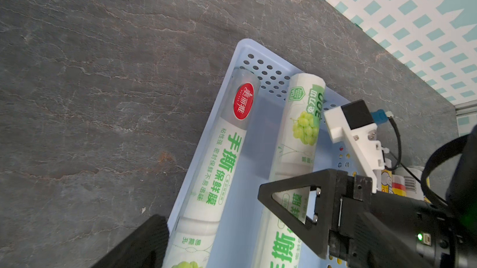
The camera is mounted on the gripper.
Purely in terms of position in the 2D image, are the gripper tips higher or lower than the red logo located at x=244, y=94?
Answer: lower
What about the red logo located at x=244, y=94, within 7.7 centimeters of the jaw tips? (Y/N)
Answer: N
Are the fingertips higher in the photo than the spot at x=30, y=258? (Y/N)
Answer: Y
